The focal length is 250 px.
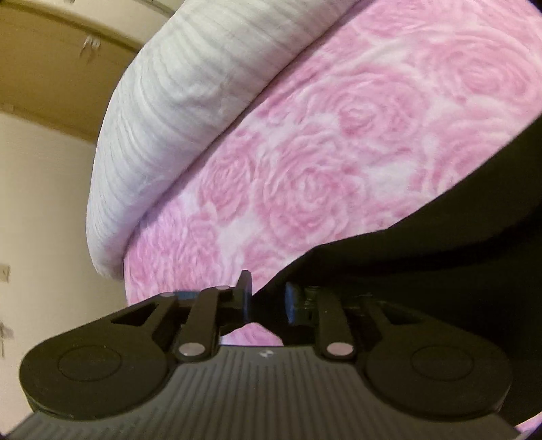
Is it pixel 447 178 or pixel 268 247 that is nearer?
pixel 447 178

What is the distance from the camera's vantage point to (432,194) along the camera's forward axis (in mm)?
185

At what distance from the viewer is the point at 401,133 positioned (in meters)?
0.212

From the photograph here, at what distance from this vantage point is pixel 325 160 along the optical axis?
10.61 inches

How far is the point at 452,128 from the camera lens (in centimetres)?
17.5

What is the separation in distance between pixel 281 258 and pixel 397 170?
15.6cm

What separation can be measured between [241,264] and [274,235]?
6.2cm

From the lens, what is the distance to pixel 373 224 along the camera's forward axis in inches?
8.66

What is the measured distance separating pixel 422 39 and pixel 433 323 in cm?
31.0

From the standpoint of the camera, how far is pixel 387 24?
233 mm

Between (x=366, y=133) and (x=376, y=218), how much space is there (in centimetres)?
9.2

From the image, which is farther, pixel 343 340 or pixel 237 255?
pixel 237 255

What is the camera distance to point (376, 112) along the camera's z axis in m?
0.234

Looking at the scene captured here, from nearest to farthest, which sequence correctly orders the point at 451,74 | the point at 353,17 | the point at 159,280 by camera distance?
1. the point at 451,74
2. the point at 353,17
3. the point at 159,280

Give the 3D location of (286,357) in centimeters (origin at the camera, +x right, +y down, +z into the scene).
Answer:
(0.4, 3.6, 6.2)

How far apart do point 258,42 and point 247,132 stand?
13.4cm

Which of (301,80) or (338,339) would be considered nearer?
(338,339)

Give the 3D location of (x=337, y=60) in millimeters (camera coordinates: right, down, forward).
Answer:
(89, -222, 281)

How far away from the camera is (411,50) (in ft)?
0.684

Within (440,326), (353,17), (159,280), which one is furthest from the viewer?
(159,280)

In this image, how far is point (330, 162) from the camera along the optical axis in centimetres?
26.5

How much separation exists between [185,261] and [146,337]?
0.352 metres

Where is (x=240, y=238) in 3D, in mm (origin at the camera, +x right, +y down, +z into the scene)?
(-42, 18, 336)
